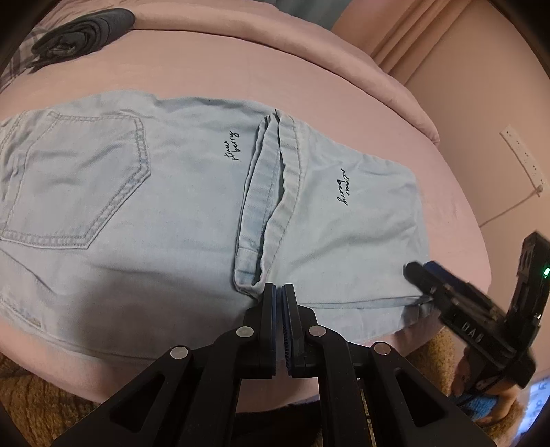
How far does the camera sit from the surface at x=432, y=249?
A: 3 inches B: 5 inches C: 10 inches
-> C
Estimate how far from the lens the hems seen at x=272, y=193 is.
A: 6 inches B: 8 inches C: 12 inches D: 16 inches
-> A
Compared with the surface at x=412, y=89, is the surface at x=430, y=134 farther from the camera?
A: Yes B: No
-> B
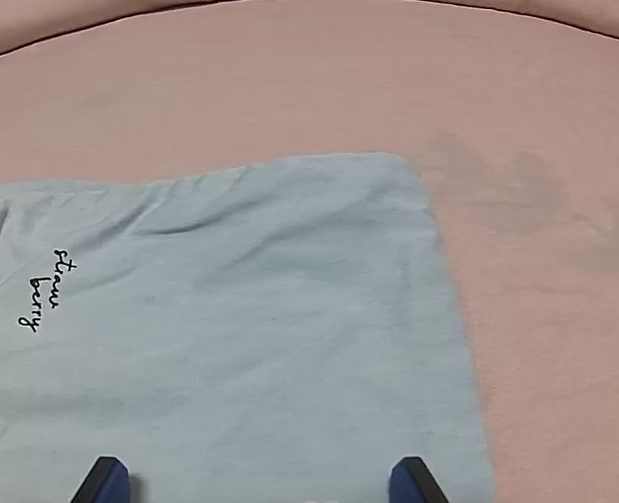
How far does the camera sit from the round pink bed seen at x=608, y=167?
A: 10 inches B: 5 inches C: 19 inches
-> A
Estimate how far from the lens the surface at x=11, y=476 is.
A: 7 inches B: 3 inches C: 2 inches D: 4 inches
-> D
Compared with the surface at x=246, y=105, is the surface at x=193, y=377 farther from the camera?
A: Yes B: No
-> B
